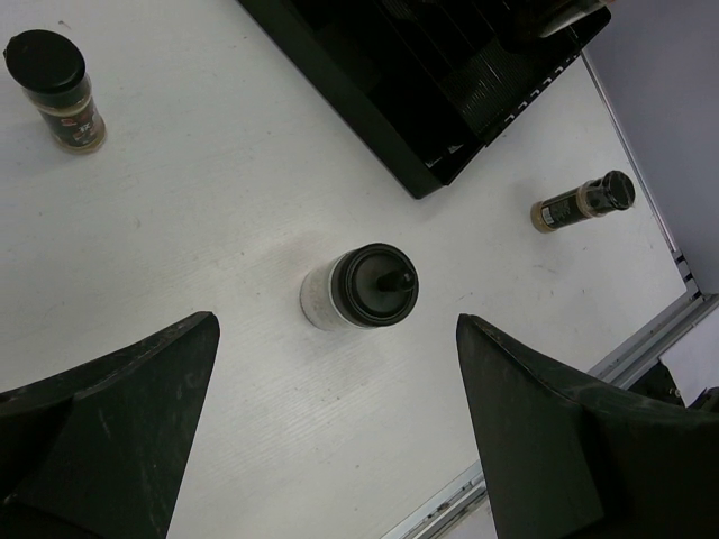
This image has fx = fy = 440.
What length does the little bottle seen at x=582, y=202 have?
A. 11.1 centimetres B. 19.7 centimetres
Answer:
A
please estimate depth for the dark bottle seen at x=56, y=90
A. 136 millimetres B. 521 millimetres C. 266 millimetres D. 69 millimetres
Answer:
C
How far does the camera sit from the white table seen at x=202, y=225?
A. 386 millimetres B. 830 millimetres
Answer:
A
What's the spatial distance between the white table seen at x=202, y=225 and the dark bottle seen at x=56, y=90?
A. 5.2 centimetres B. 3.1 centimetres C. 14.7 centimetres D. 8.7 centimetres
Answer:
C
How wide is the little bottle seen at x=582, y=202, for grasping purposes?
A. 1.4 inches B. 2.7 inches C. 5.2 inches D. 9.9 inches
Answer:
A
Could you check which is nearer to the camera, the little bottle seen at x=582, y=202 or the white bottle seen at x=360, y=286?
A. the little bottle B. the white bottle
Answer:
B
